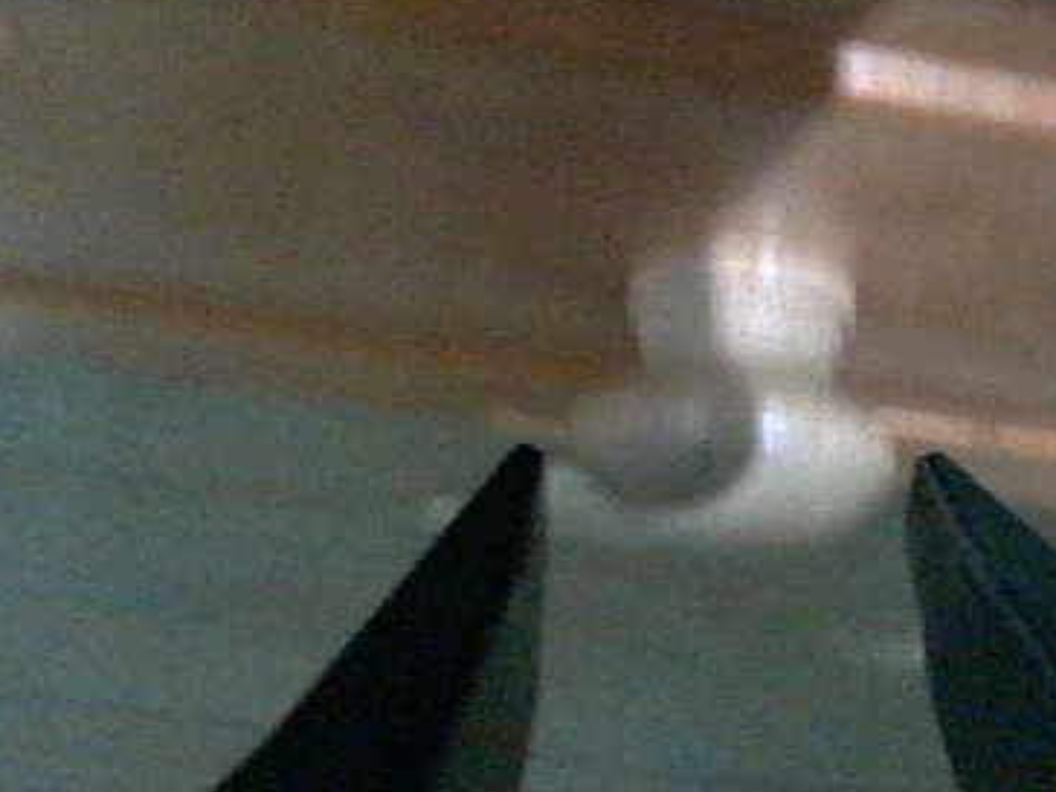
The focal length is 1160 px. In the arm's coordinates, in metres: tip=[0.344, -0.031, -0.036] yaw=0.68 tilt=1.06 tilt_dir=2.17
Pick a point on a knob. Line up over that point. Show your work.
Knob: pixel (738, 410)
Spot straight below the gripper: (724, 495)
Offset right in the image ≈ -0.002 m
Offset up in the image ≈ 0.002 m
Image right, in the arm's axes = (cos(yaw), sin(yaw)) = (cos(0.68), sin(0.68)) = (0.778, 0.629)
Image up, in the arm's axes = (-sin(yaw), cos(yaw)) = (-0.629, 0.778)
Move = offset right * image right + offset up * image up = -0.002 * (0.778, 0.629) + 0.002 * (-0.629, 0.778) = (-0.003, 0.000) m
Target = tip + move = (0.344, -0.031) + (-0.003, 0.000) = (0.341, -0.031) m
Distance to move = sqrt((-0.003)^2 + 0.000^2) = 0.003 m
Lined up to begin with (within 0.02 m)? 0.003 < 0.02, so yes
